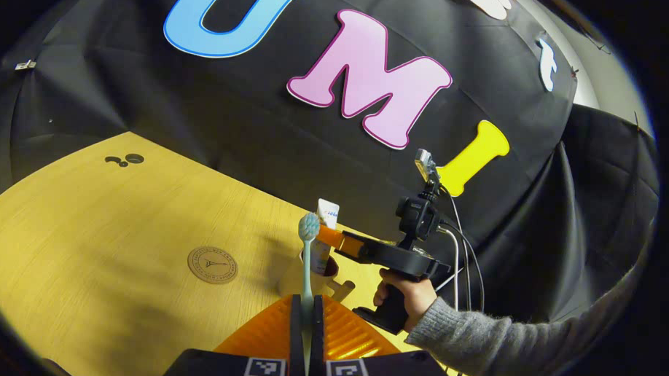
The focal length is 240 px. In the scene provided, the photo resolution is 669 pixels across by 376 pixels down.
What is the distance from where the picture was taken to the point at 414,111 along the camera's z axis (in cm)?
58.3

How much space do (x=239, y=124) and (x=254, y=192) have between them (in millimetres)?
248

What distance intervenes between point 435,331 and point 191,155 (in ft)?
2.48

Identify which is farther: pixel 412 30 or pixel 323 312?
pixel 412 30

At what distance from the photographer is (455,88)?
54.8 centimetres

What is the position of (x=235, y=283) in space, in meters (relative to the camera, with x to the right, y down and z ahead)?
(-0.171, 0.192, 0.354)

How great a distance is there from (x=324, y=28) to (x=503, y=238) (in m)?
1.10

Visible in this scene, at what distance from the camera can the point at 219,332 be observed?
0.25 meters

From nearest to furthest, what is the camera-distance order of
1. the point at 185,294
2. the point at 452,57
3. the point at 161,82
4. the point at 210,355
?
the point at 210,355 → the point at 185,294 → the point at 161,82 → the point at 452,57

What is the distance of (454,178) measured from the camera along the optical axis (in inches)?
28.22

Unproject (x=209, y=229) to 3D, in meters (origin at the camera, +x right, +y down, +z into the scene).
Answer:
(-0.266, 0.101, 0.440)

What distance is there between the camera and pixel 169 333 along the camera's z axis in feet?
0.64

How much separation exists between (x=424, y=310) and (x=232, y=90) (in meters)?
0.62

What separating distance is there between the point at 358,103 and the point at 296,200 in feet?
1.26

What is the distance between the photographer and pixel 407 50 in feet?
1.57

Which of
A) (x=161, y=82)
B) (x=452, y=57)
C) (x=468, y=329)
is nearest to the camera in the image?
(x=468, y=329)

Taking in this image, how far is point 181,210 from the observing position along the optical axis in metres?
0.44

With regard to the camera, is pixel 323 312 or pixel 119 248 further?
pixel 119 248

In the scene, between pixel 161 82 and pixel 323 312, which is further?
pixel 161 82

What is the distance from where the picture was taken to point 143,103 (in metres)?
0.46

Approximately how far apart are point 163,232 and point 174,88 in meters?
0.42

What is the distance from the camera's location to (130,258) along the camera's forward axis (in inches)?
9.97

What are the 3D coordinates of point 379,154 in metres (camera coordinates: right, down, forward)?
(0.129, -0.107, 0.652)
